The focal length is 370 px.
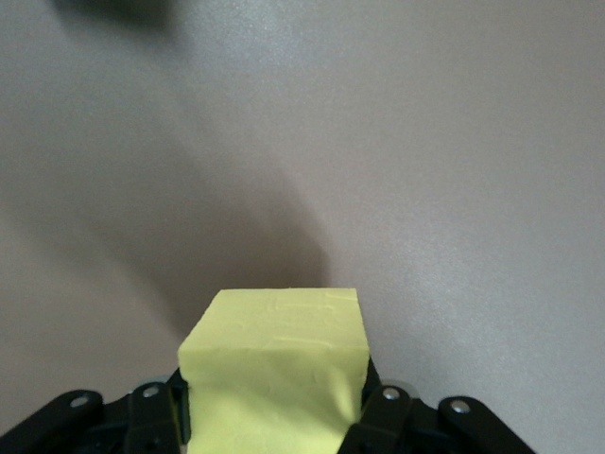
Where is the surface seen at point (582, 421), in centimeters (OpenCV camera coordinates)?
(16.3, 11.2, 21.4)

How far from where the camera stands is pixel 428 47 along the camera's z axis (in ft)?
0.58

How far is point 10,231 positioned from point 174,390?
0.14m

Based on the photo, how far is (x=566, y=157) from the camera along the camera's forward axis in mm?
187

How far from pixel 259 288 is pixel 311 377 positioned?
0.278ft

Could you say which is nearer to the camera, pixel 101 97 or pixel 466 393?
pixel 101 97

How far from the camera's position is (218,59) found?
0.18 m

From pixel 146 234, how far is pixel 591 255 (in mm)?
238

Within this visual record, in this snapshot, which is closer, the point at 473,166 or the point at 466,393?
the point at 473,166

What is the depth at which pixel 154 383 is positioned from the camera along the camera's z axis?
4.57 inches

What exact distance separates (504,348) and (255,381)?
0.16 meters

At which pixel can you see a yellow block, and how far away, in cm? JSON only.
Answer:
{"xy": [275, 374], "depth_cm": 11.9}

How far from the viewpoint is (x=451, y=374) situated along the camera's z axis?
20.8 cm

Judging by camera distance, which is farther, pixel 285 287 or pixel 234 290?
pixel 285 287

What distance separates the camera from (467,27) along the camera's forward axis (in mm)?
176

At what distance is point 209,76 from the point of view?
179mm

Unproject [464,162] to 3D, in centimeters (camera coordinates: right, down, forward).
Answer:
(8.2, -3.5, 18.7)

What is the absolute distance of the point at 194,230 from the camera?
0.629 ft
